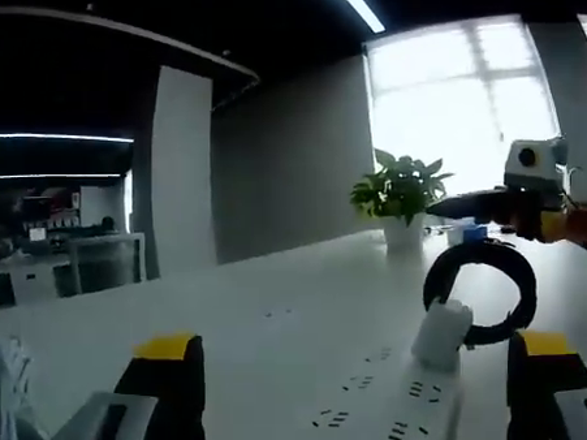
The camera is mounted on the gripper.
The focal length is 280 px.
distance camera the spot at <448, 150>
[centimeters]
193.8cm
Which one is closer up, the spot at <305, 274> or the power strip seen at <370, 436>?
The power strip seen at <370, 436>
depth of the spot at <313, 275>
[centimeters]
70.2cm
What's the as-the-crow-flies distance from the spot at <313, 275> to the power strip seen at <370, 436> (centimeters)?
58.4cm
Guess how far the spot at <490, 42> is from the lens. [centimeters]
156.6cm
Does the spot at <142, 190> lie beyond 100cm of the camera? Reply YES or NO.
YES
